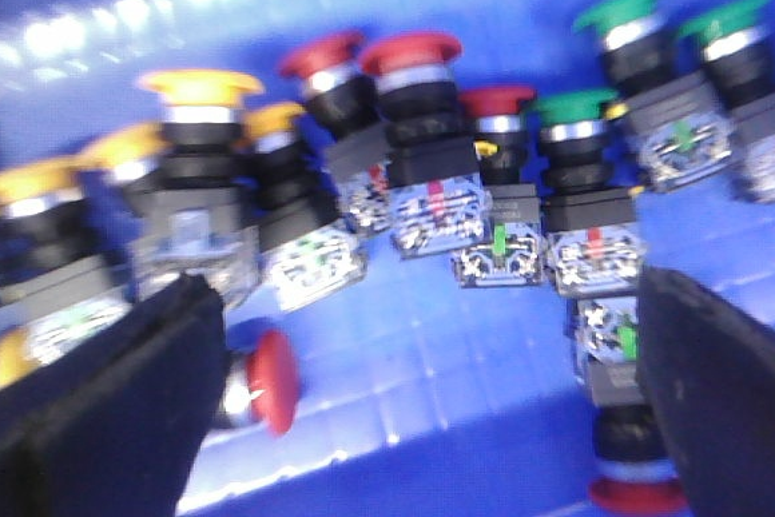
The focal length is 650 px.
Which side of the orange-yellow cap at 215,88, left or right from the camera's view, can a gripper come in from sideways with no risk of bumping the red button at 414,48?
a: right
b: left
b
Measured horizontally, which side edge of the photo is a shorter distance from the orange-yellow cap at 215,88: left or right?
a: right
b: left
b
